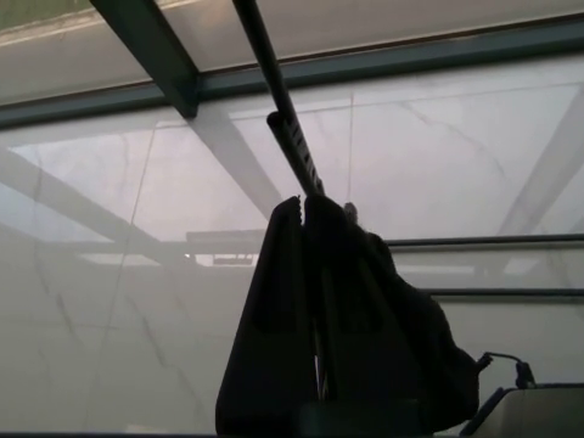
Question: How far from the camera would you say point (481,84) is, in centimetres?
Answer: Somewhere near 125.2 cm.

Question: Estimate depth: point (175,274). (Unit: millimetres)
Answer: 1255 mm from the camera.

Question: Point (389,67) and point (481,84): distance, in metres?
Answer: About 0.281 m, straight-line.

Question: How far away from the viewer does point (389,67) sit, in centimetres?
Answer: That's 130.0 cm.

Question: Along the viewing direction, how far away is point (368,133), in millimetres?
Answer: It's roughly 1282 mm from the lens.

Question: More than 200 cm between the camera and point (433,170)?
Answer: no

